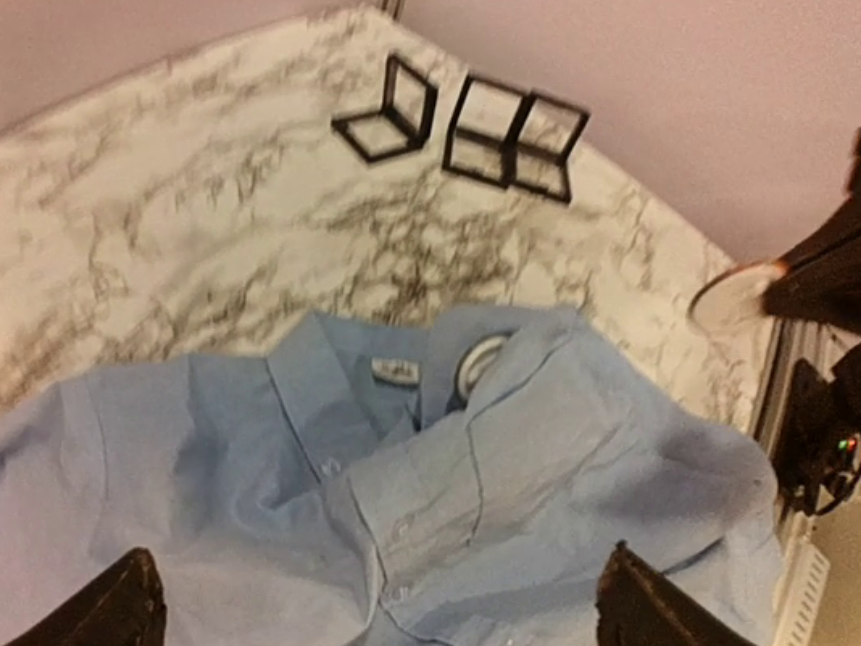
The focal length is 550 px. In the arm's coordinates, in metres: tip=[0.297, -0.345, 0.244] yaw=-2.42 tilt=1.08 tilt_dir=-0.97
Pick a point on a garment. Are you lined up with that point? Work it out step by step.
Garment: at (358, 534)
Where the gripper would land, going straight down: (300, 626)
Error right in the picture ≈ 0.022 m
Error up in the picture ≈ 0.042 m
Picture right, in the arm's axes = (cos(yaw), sin(yaw)) = (cos(-2.42), sin(-2.42)) = (-0.751, -0.661)
Picture up, in the arm's axes = (-sin(yaw), cos(yaw)) = (0.661, -0.751)
Move = error right × picture right + error up × picture up = 0.022 × (-0.751, -0.661) + 0.042 × (0.661, -0.751) = (0.011, -0.046) m
Goal = tip + move = (0.297, -0.345) + (0.011, -0.046) = (0.308, -0.391) m
Distance to move = √(0.011² + (-0.046)²) = 0.047 m
Lined up (within 0.02 m)? 0.047 ≥ 0.02, so no
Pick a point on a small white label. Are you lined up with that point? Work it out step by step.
Small white label: at (390, 369)
Where the gripper would land, going straight down: (300, 626)
Error right in the picture ≈ 0.058 m
Error up in the picture ≈ 0.177 m
Picture right, in the arm's axes = (cos(yaw), sin(yaw)) = (cos(-2.42), sin(-2.42)) = (-0.751, -0.661)
Picture up, in the arm's axes = (-sin(yaw), cos(yaw)) = (0.661, -0.751)
Move = error right × picture right + error up × picture up = 0.058 × (-0.751, -0.661) + 0.177 × (0.661, -0.751) = (0.073, -0.171) m
Goal = tip + move = (0.297, -0.345) + (0.073, -0.171) = (0.370, -0.516) m
Distance to move = √(0.073² + (-0.171)²) = 0.186 m
Lined up (within 0.02 m)? 0.186 ≥ 0.02, so no
